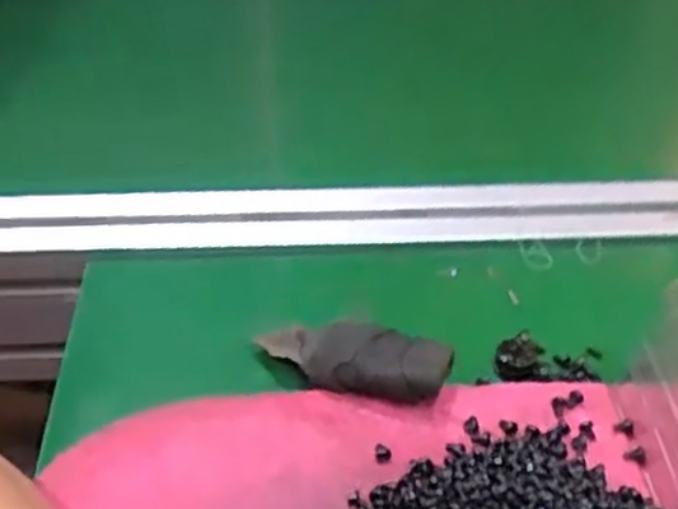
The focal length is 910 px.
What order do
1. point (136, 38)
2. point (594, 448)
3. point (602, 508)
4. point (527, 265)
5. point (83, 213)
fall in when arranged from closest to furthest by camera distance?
point (602, 508) < point (594, 448) < point (527, 265) < point (83, 213) < point (136, 38)

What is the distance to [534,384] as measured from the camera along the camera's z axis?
31.9 cm

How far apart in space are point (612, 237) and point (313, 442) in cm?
17.3

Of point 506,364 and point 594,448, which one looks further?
point 506,364

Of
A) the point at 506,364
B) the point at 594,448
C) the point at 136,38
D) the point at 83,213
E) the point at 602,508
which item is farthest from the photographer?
the point at 136,38

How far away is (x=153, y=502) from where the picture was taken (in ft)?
0.919

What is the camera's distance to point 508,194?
425 millimetres

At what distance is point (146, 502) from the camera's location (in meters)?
0.280

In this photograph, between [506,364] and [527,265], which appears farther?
[527,265]

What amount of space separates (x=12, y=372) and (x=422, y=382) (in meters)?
0.233

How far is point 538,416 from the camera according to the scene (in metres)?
0.306

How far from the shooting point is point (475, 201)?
1.382 ft

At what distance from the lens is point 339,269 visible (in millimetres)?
386

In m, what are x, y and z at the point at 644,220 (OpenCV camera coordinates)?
(0.136, -0.015, 0.415)

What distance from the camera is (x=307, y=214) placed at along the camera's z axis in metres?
0.410

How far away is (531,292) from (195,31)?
423 millimetres

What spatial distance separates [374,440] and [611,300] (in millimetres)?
120

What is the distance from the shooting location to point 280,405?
12.23 inches

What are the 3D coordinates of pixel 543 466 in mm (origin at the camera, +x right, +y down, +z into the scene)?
(63, 66, 283)

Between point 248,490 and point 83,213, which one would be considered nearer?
point 248,490

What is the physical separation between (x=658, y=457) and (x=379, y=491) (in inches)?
3.61

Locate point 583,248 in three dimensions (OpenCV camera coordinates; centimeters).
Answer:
(10.2, -0.2, 38.5)
